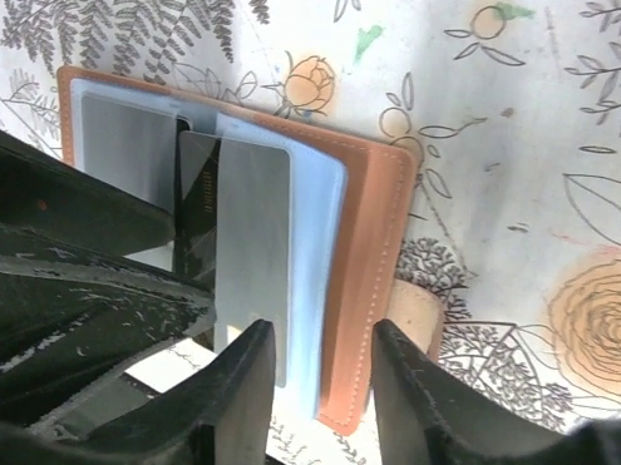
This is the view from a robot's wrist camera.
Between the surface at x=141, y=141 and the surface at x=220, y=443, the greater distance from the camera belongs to the surface at x=141, y=141.
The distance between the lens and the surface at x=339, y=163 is 16.3 centimeters.
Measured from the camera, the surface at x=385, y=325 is 13.6 centimeters away.
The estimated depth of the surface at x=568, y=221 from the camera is 14.1 centimeters.
